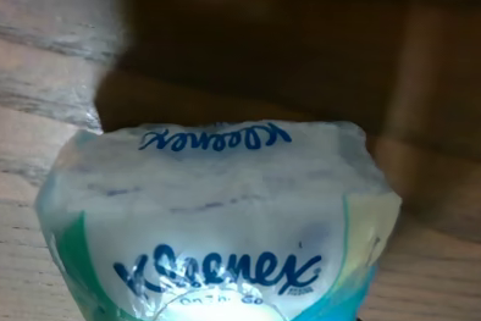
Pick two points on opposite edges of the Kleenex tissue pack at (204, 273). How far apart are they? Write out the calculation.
Actual size ≈ 4.9 cm
Edges: (65, 278), (373, 268)
Apparent size = √((373 − 65)² + (278 − 268)²) = 308 px
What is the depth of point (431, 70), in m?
0.067
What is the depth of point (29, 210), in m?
0.092
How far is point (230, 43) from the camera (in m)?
0.065
